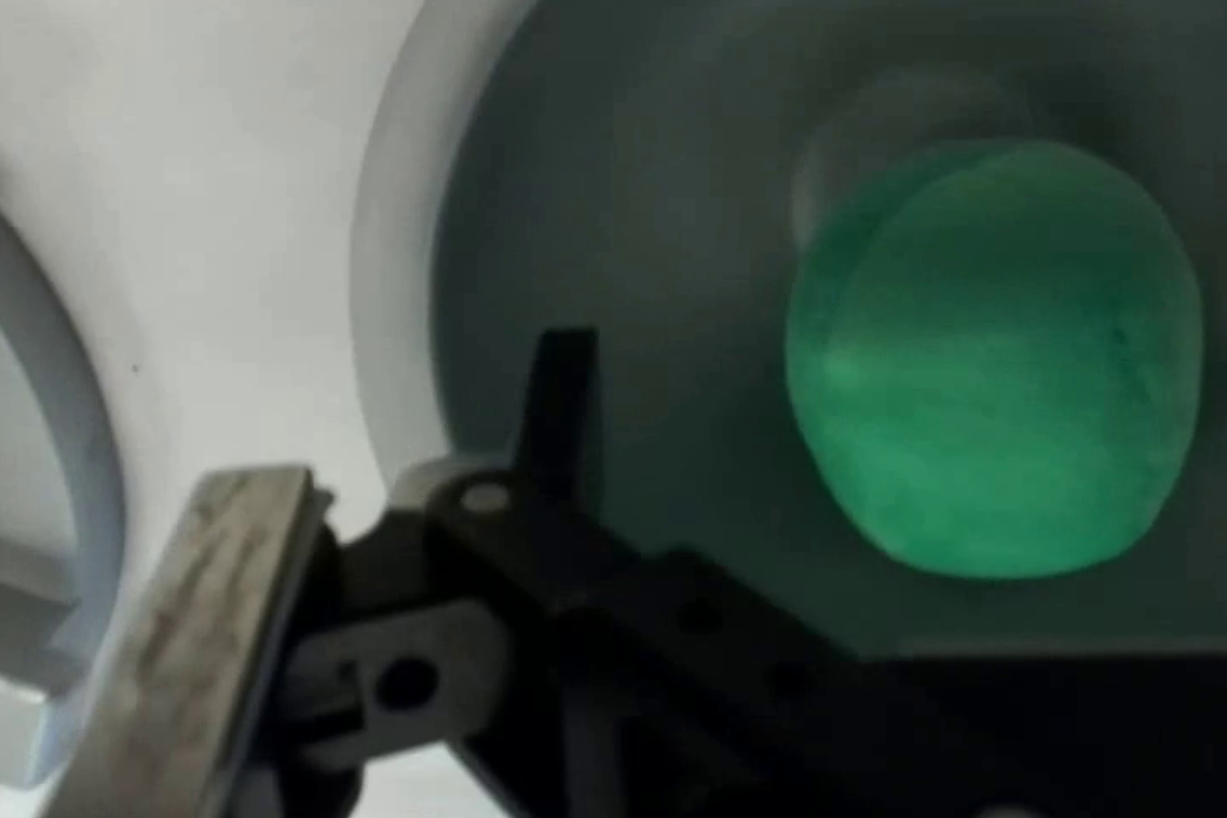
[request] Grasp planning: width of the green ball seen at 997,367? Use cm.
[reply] 5.1 cm
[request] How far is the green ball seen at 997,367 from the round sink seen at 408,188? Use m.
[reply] 0.078 m
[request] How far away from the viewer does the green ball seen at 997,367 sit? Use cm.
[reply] 14.5 cm
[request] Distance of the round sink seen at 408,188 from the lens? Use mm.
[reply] 162 mm
